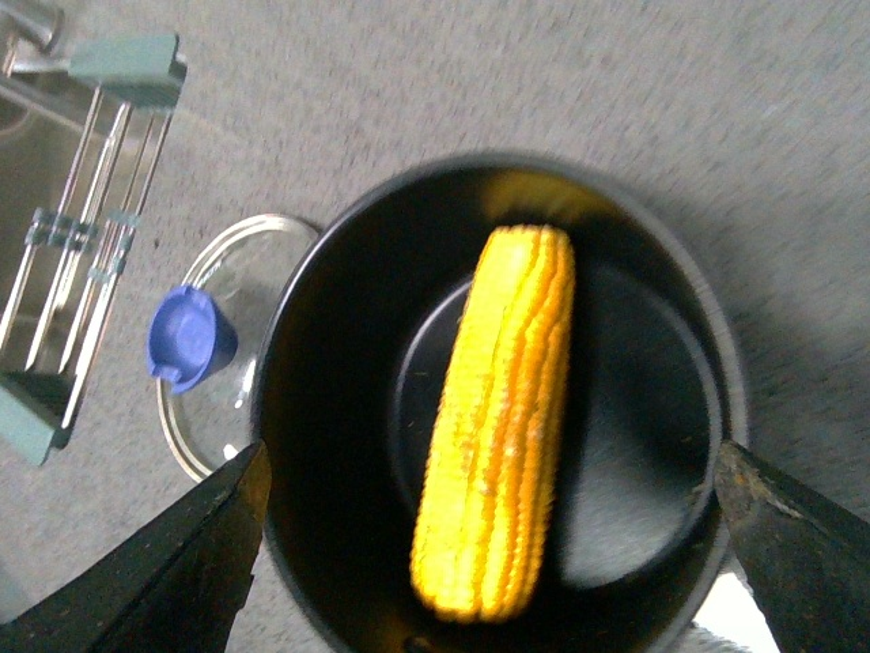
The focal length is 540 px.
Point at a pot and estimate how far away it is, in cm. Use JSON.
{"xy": [355, 354], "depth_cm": 24.0}
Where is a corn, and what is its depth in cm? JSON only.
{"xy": [491, 468], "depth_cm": 19.9}
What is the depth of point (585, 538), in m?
0.213
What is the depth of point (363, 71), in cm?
32.7
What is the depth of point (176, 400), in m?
0.358
